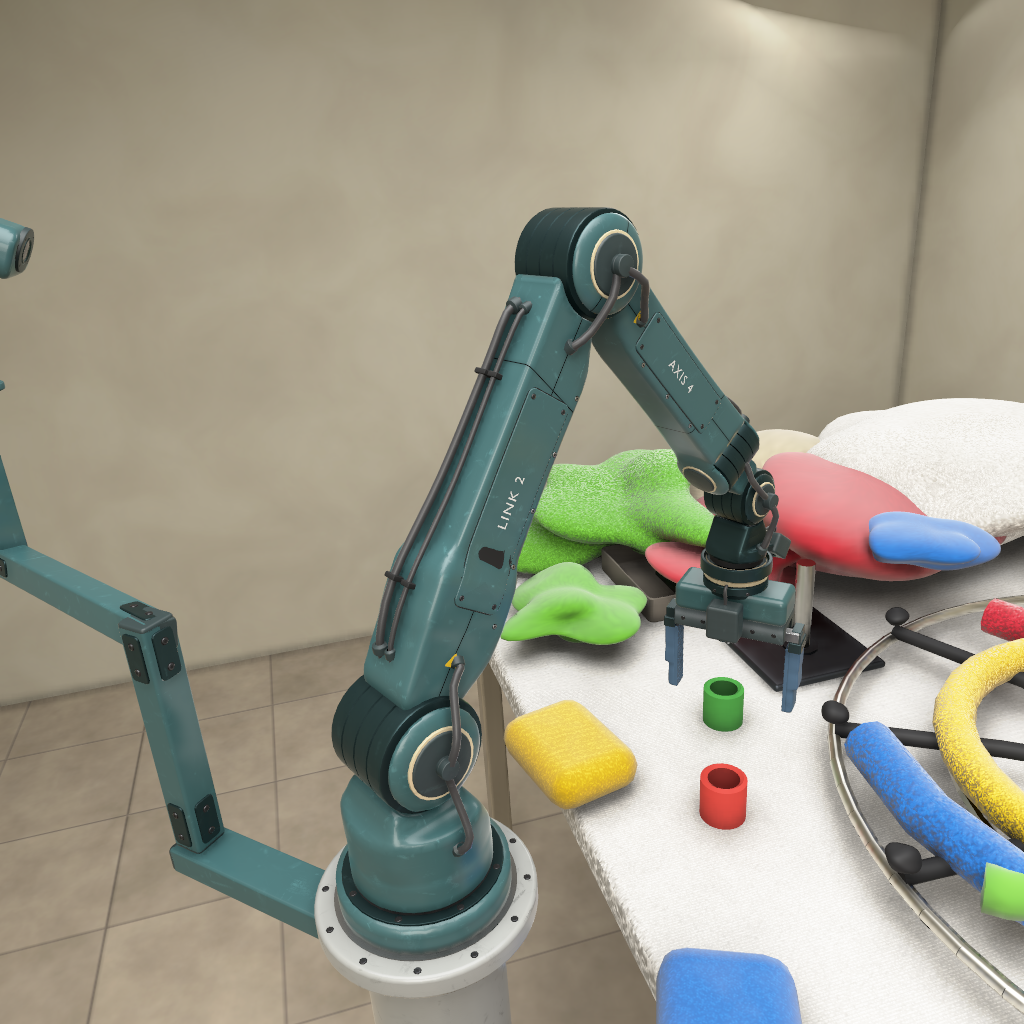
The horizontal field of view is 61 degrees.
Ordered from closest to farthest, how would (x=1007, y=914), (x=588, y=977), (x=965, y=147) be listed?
(x=1007, y=914) < (x=588, y=977) < (x=965, y=147)

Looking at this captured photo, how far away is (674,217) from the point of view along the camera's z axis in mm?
2681

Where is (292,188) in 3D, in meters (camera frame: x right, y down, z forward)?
(-0.600, -0.884, 2.356)

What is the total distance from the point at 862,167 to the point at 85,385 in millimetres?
2474

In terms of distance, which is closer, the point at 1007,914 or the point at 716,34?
the point at 1007,914

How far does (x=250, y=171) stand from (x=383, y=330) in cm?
55.0

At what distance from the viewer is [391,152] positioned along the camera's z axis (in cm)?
239.3

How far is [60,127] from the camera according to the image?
216.3 centimetres

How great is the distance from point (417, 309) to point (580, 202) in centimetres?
58.6

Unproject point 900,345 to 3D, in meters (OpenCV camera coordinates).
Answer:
(1.385, -0.593, 3.073)

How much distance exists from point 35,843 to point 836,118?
3.04 metres

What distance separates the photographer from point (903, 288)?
9.825ft

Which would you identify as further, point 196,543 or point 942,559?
point 196,543

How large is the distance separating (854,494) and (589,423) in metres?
1.52

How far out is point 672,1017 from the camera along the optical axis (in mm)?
706

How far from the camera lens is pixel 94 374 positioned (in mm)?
2383

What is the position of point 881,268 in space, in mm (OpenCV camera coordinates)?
(1261, -831, 2943)

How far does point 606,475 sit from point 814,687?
60.9 cm

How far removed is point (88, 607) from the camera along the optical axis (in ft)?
2.42

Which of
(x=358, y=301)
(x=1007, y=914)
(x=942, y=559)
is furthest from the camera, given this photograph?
(x=358, y=301)

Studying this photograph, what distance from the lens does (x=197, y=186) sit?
2.29 metres

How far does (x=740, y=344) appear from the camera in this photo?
114.07 inches

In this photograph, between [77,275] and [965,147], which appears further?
[965,147]
